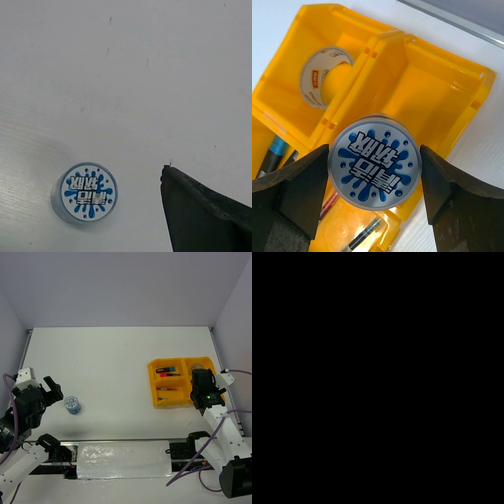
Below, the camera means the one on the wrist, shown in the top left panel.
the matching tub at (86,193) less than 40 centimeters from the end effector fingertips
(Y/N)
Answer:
Y
